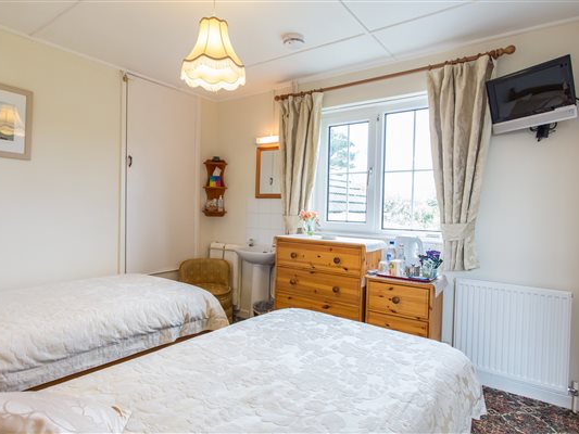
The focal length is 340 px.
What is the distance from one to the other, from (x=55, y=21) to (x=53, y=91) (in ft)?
1.94

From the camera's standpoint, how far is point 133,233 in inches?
132

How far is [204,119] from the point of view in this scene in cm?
407

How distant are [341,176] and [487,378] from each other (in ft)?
6.67

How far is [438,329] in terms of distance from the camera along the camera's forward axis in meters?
2.58

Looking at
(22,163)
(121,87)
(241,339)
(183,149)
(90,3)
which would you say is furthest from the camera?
(183,149)

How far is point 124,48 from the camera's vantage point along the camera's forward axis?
2.80 m

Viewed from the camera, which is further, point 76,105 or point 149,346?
point 76,105

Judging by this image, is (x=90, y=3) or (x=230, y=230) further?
(x=230, y=230)

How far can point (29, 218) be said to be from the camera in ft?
8.66

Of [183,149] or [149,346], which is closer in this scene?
[149,346]

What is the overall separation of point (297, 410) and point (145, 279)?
2179 mm

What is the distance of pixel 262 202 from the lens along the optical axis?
3.80 metres

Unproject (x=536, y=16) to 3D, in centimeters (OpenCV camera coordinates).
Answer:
(163, -133, 230)

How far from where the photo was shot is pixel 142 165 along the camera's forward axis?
3.42 meters

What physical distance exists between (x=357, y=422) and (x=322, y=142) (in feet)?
9.43

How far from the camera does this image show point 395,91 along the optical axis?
2.99m

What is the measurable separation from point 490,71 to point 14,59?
142 inches

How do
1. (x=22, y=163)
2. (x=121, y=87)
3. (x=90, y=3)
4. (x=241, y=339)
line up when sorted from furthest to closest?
(x=121, y=87) → (x=22, y=163) → (x=90, y=3) → (x=241, y=339)

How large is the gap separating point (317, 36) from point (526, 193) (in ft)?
6.28

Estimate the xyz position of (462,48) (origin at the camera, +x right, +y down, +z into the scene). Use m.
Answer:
(1.35, -1.32, 2.69)

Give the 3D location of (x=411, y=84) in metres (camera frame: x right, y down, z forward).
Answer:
(1.03, -1.13, 2.91)

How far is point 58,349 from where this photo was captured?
1.75 metres
